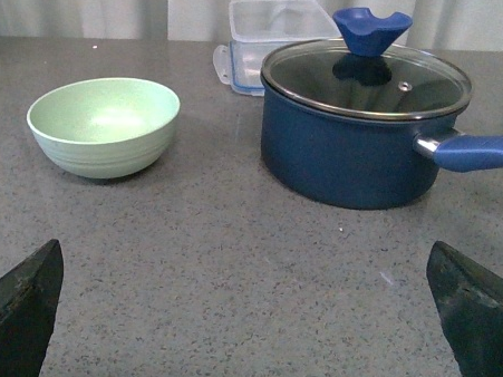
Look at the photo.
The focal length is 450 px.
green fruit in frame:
N
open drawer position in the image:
not in frame
